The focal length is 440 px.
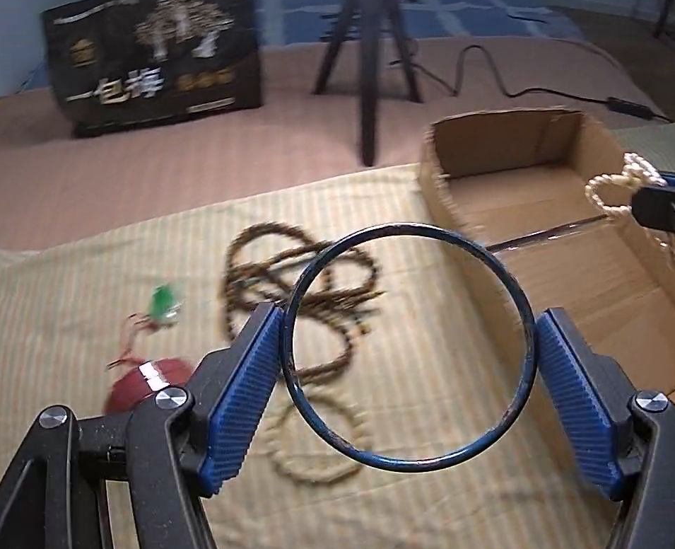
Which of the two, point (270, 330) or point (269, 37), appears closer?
point (270, 330)

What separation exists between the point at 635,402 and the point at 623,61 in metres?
1.650

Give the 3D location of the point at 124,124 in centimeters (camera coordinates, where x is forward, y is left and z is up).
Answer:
(40.7, 23.5, 14.8)

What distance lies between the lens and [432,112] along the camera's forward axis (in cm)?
42.6

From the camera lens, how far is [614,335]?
0.258 metres

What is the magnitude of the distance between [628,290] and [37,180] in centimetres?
55.4

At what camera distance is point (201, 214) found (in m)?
0.341

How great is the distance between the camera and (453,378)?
25.9 cm

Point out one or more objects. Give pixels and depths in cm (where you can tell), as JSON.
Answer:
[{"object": "thin blue bangle", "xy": [406, 464]}, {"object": "black tripod", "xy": [366, 65], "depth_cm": 33.8}, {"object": "striped cloth", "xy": [18, 390]}, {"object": "black printed bag", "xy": [159, 57], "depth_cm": 36.5}, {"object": "cardboard box", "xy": [505, 143], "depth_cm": 33.5}]

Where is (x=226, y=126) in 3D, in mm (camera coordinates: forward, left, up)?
(414, 116, 144)

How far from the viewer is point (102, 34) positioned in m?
0.334

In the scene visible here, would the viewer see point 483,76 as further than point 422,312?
Yes

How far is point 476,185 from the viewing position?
0.346 m

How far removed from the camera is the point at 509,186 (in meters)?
0.346

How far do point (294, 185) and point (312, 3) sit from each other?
0.465 meters

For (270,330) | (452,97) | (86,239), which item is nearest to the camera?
(270,330)

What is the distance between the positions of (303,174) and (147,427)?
318mm

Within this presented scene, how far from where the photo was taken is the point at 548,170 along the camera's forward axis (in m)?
0.356
